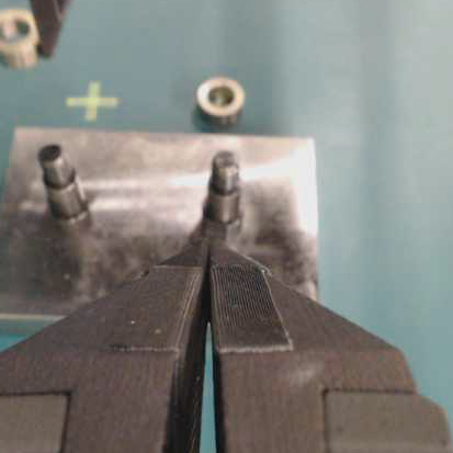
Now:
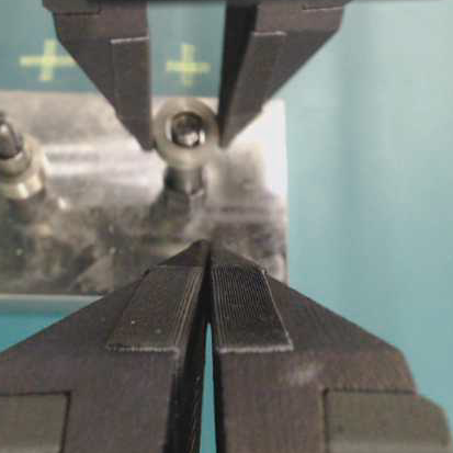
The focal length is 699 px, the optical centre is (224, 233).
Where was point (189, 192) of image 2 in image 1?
[226, 222]
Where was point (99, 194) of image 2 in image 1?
[141, 224]
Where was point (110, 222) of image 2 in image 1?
[151, 249]
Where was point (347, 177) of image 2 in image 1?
[373, 210]
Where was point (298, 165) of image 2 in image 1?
[327, 199]
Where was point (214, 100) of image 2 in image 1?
[247, 137]
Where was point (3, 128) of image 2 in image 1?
[59, 161]
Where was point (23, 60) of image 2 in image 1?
[69, 102]
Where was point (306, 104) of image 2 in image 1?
[334, 143]
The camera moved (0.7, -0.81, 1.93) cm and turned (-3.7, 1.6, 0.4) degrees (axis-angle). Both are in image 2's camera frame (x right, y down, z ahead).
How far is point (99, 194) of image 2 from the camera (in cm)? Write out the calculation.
Same point in image 1: (141, 224)
Lens distortion: small
Corrected for the turn = (141, 224) rotated by (3.7, -1.6, -0.4) degrees = (121, 179)
Parallax in x = 121 - 99 = 22 px
Pixels from centre = 121 - 224 = -103 px
Depth = (focal length * move right - pixels from centre * move ahead) / parallax = (699 * 0.7 - (-103) * 1.93) / 22 = (489.3 - (-198.79)) / 22 = 688.09 / 22 = 31.3 cm
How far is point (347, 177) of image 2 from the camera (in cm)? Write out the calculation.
Same point in image 1: (373, 210)
Lens distortion: small
Corrected for the turn = (373, 210) rotated by (3.7, -1.6, -0.4) degrees = (353, 164)
Parallax in y = 164 - 177 = -13 px
Pixels from centre = 164 - 233 = -69 px
Depth = (focal length * move down - pixels from centre * move ahead) / parallax = (699 * (-0.81) - (-69) * 1.93) / (-13) = (-566.19 - (-133.17)) / (-13) = -433.02 / (-13) = 33.3 cm
